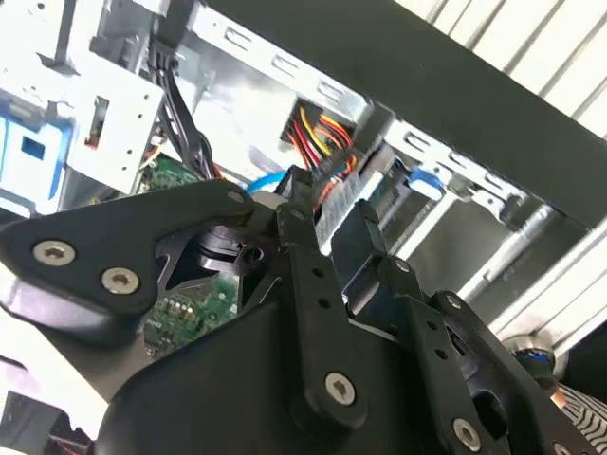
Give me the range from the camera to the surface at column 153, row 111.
0.178 m
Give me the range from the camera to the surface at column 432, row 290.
0.287 m
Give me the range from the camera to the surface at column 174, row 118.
0.217 m
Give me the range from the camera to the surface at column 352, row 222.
0.147 m
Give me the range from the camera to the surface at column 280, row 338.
0.076 m
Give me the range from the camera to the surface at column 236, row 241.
0.103 m
